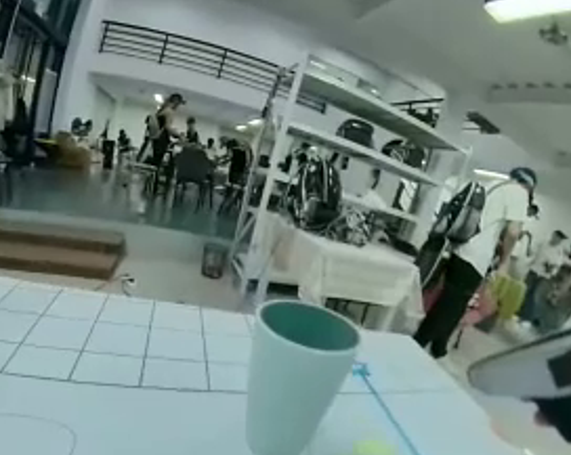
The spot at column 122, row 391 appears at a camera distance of 24.8 cm.
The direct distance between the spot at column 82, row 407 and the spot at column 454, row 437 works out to 39.3 cm.
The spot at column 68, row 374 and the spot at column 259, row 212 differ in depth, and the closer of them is the spot at column 68, row 374.
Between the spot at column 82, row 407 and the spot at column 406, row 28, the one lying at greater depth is the spot at column 406, row 28.
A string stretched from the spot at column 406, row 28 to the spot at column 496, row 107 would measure 159.8 cm.
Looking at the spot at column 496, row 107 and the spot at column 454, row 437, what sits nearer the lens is the spot at column 454, row 437.
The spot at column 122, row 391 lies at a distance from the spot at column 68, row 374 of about 5.9 cm.
